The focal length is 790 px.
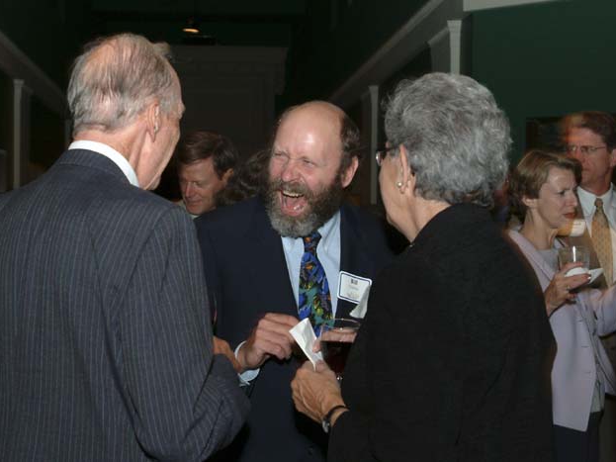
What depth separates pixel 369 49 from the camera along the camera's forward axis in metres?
10.6

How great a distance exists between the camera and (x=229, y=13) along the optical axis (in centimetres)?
1598

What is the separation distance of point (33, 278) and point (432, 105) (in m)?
0.86

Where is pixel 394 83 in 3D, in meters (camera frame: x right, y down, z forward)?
(1.02, -1.74, 9.34)

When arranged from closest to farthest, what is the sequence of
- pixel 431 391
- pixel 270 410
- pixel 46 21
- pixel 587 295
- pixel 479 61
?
1. pixel 431 391
2. pixel 270 410
3. pixel 587 295
4. pixel 479 61
5. pixel 46 21

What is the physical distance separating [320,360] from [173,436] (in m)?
0.59

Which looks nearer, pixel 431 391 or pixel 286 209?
pixel 431 391

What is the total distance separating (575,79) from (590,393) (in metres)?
3.29

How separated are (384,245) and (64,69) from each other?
493 inches

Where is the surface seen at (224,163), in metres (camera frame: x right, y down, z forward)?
(-0.42, -0.34, 4.00)

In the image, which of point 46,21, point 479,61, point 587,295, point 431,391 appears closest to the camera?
point 431,391

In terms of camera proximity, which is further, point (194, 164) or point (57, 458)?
point (194, 164)

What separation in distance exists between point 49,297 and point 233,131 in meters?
12.9

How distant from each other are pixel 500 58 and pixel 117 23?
12.7m

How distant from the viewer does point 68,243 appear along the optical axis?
1455 millimetres

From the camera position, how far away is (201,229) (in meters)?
2.59

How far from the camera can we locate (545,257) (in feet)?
12.0

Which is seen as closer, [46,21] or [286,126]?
[286,126]

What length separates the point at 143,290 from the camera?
1.44 metres

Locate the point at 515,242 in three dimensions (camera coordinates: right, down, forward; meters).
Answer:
(0.94, 0.05, 3.59)

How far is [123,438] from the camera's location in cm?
148

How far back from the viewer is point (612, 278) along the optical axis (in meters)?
4.43

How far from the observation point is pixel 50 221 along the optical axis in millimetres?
1472
